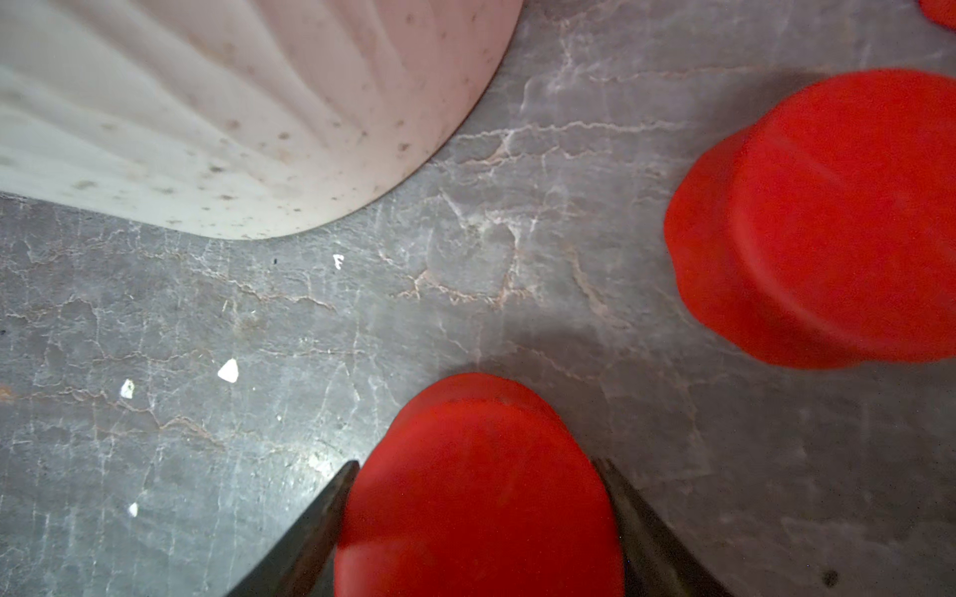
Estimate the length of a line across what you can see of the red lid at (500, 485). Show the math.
Real span ≈ 5.6 cm
Opposite edges: (354, 485), (602, 485)
Span in pixels = 602 - 354 = 248 px
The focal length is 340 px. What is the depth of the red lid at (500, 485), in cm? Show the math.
Distance from the camera = focal length × real span / span in pixels = 340 × 5.6 / 248 = 7.7 cm
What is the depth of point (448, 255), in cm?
12.1
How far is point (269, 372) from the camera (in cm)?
12.8
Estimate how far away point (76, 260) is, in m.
0.150
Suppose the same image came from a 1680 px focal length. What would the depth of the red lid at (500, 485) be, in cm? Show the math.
Distance from the camera = focal length × real span / span in pixels = 1680 × 5.6 / 248 = 37.9 cm
